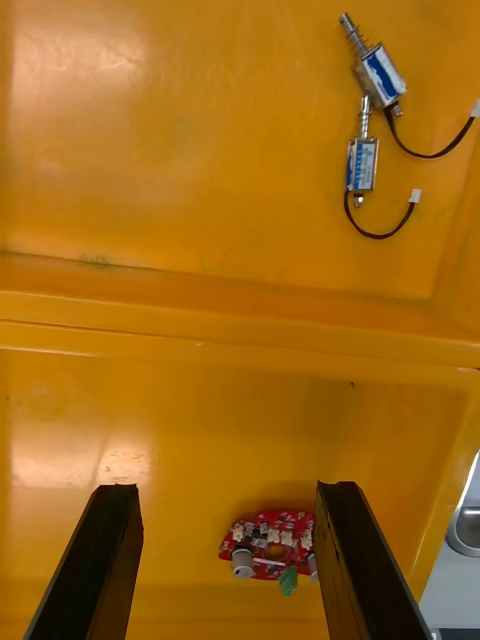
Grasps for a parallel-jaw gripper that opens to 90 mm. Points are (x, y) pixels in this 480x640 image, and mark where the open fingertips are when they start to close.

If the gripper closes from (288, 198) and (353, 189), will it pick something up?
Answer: No

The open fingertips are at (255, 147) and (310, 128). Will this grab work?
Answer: No

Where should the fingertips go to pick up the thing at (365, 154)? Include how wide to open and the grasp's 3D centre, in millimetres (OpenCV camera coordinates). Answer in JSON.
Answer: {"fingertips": [[327, 174], [383, 175]], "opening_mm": 35, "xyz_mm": [77, -83, 241]}

